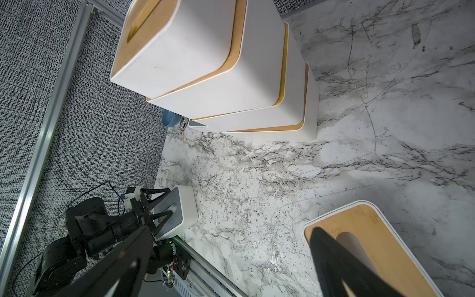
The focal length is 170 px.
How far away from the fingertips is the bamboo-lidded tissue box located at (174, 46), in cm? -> 15.0 cm
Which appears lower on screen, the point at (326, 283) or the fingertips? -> the point at (326, 283)
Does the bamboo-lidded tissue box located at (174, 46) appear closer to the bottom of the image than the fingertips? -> no
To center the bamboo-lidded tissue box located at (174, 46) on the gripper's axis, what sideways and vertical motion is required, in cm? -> left: 5.3 cm, then up: 9.4 cm
